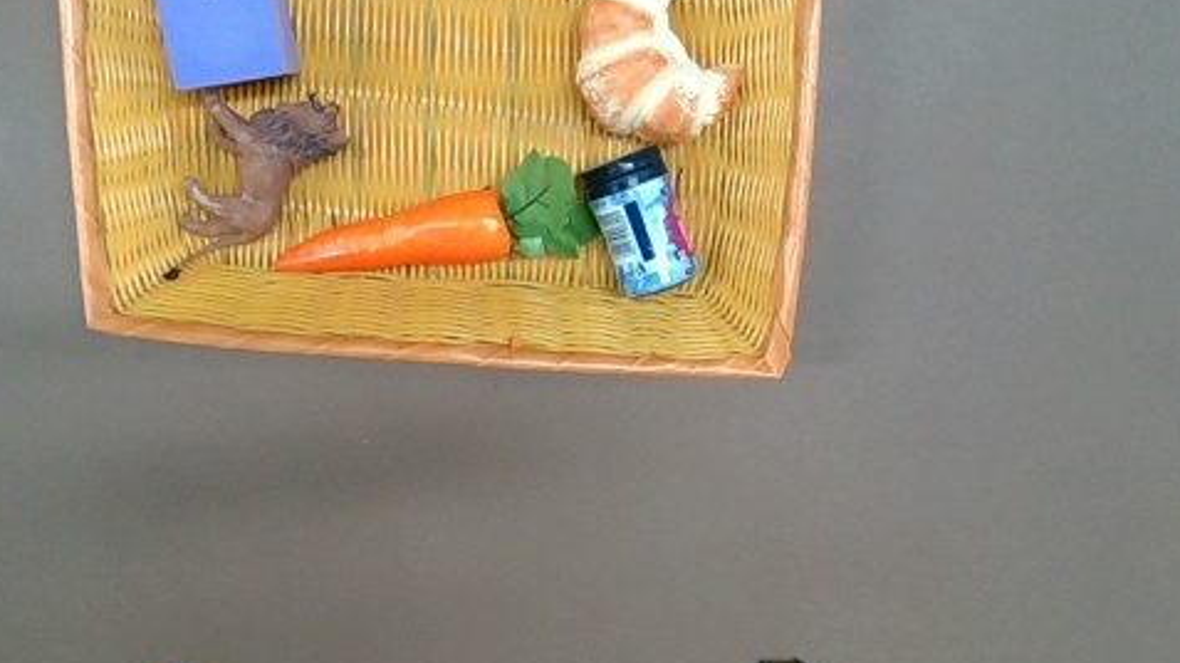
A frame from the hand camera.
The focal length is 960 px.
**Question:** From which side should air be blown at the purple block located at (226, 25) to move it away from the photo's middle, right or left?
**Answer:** right

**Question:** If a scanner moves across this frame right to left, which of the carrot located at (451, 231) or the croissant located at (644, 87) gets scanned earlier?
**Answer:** the croissant

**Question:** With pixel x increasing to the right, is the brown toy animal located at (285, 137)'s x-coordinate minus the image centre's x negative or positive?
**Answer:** negative

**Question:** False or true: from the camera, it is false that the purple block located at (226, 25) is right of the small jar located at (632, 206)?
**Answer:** true

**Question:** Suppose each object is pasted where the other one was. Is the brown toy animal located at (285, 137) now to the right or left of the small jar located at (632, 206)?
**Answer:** right

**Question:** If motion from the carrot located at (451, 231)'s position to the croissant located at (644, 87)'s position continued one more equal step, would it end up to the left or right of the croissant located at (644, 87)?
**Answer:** right

